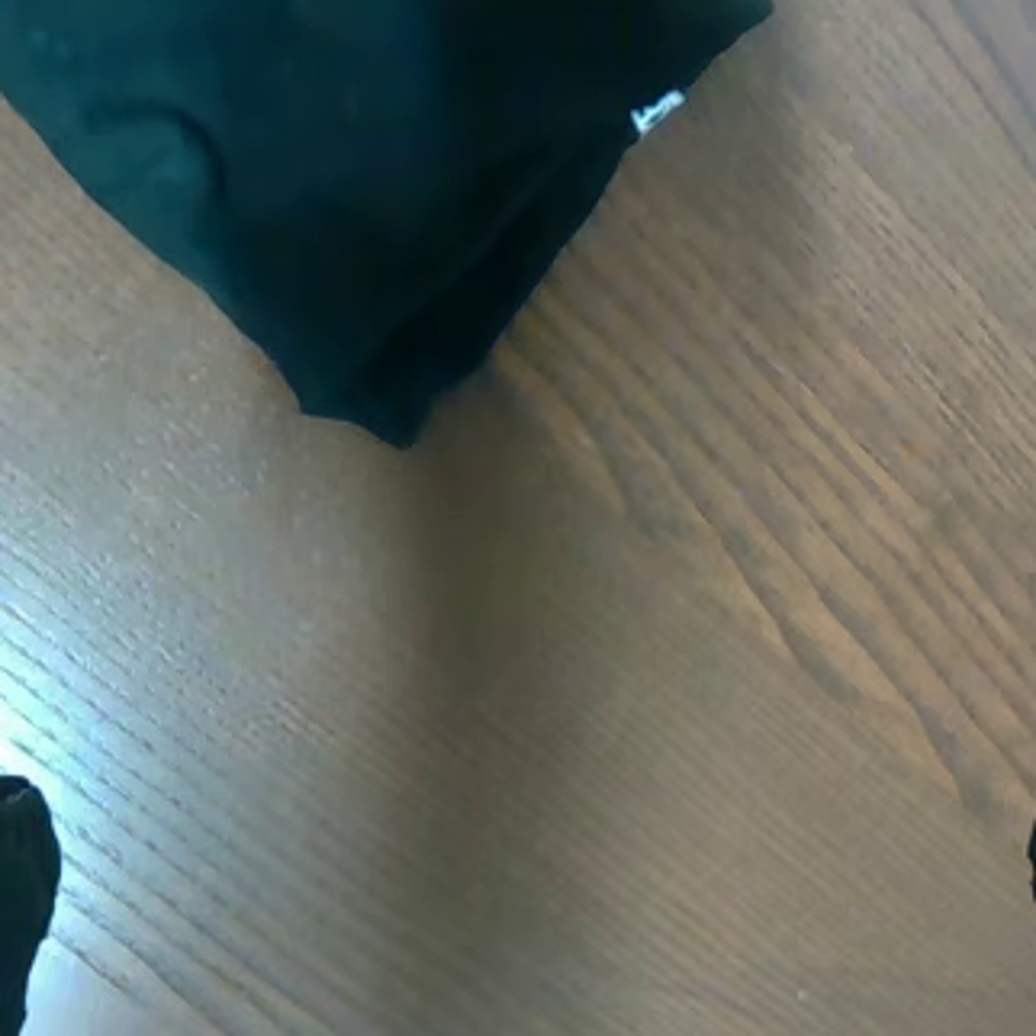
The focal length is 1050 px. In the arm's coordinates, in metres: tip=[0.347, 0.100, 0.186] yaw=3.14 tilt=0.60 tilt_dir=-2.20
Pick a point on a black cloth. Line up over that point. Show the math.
Black cloth: at (329, 69)
Where the gripper would land: (265, 597)
Offset right in the image: about 0.010 m
Offset up in the image: about 0.131 m
Image right, in the arm's axes = (cos(yaw), sin(yaw)) = (cos(3.14), sin(3.14)) = (-1.000, 0.002)
Image up, in the arm's axes = (-sin(yaw), cos(yaw)) = (-0.002, -1.000)
Move = offset right * image right + offset up * image up = 0.010 * (-1.000, 0.002) + 0.131 * (-0.002, -1.000) = (-0.010, -0.131) m
Goal = tip + move = (0.347, 0.100) + (-0.010, -0.131) = (0.337, -0.031) m
Distance to move = sqrt((-0.010)^2 + (-0.131)^2) = 0.131 m
Lined up to begin with (within 0.02 m)? 0.131 >= 0.02, so no
